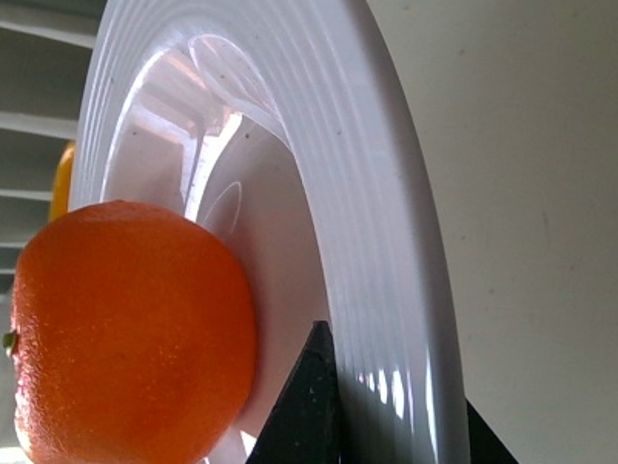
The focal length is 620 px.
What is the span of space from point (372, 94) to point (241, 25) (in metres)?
0.052

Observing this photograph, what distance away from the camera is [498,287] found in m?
0.185

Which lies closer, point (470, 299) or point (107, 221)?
point (107, 221)

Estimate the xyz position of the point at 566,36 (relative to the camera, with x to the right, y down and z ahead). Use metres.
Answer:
(0.076, -0.057, 0.176)

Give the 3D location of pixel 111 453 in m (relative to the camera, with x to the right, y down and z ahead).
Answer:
(-0.044, 0.049, 0.139)

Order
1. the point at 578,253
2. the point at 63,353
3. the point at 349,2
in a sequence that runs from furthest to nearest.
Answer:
the point at 578,253
the point at 63,353
the point at 349,2

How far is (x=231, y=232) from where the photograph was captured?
0.555 ft

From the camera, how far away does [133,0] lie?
0.164 metres

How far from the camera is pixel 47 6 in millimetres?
397

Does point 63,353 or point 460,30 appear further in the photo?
point 460,30

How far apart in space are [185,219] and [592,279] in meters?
0.108

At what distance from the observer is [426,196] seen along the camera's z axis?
0.063 meters

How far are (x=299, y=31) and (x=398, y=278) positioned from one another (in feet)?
0.127

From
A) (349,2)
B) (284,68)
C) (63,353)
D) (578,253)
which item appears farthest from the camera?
(578,253)

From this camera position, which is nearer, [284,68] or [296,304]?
[284,68]

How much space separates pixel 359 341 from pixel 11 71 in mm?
478

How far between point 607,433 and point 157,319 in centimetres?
11.2

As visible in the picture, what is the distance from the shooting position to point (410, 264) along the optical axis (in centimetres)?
6.3

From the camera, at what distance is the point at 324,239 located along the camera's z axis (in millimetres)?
83

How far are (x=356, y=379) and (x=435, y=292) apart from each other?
0.021 metres

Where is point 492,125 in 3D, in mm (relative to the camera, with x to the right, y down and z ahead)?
(59, -34, 195)

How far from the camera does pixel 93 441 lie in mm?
137

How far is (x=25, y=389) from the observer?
0.461 ft
